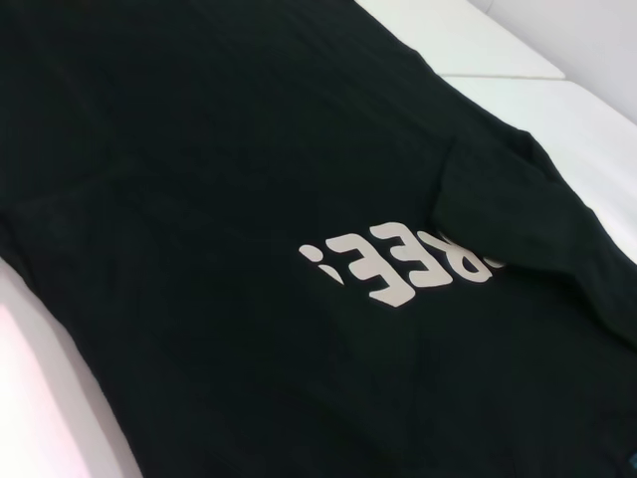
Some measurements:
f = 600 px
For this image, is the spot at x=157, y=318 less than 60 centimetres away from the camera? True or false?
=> True.
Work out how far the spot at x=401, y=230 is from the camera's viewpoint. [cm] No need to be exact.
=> 39 centimetres.
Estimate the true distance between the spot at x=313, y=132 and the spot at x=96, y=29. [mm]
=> 159 millimetres.
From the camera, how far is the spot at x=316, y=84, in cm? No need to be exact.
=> 50 centimetres.
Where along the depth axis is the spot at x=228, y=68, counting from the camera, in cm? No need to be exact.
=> 45 centimetres.
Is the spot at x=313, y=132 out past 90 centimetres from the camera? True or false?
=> False.
